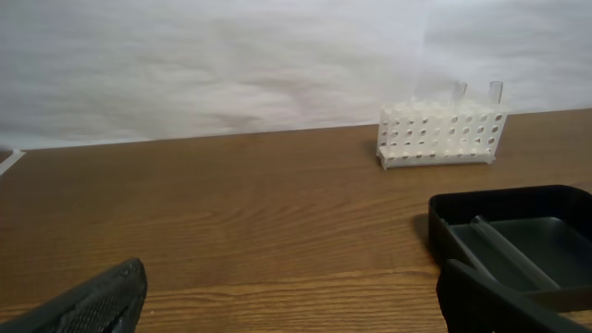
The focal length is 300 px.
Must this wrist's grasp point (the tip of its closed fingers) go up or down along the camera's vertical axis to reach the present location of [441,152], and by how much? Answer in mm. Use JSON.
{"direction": "up", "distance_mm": 60}

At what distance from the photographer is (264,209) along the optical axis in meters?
0.412

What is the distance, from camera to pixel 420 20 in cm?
54.2

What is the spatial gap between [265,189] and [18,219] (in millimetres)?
352

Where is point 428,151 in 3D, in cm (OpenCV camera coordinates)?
(21.7, -2.6, 46.8)

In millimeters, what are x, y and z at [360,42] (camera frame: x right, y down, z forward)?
(129, -233, 554)

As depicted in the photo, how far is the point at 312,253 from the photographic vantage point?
33.8 cm

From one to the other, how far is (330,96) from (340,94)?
21 mm

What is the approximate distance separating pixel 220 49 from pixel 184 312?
0.441 m

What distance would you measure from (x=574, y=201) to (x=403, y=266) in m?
0.219

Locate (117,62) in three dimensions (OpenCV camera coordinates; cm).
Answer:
(-32.0, -19.4, 54.8)

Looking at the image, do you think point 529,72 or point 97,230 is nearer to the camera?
point 97,230

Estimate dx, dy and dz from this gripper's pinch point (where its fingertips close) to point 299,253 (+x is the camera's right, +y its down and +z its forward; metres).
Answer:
(0.010, 0.062, 0.242)

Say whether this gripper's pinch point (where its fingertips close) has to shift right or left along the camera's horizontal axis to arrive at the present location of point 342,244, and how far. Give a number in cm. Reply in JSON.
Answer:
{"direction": "right", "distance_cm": 6.0}

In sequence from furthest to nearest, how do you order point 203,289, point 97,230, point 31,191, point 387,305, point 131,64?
1. point 131,64
2. point 31,191
3. point 97,230
4. point 203,289
5. point 387,305

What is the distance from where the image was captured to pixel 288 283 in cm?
30.5

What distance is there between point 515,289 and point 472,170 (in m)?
0.228

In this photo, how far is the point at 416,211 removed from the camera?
1.282ft

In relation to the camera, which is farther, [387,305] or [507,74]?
[507,74]

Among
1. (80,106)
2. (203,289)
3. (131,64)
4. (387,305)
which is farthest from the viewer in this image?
(80,106)

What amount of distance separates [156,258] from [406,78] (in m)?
0.540

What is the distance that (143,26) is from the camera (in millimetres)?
519

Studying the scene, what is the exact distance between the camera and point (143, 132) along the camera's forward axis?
62.1 cm

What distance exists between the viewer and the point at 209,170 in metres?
0.511

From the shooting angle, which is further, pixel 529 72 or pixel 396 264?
pixel 529 72

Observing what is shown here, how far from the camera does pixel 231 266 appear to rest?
0.328m

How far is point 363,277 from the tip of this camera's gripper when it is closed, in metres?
0.235
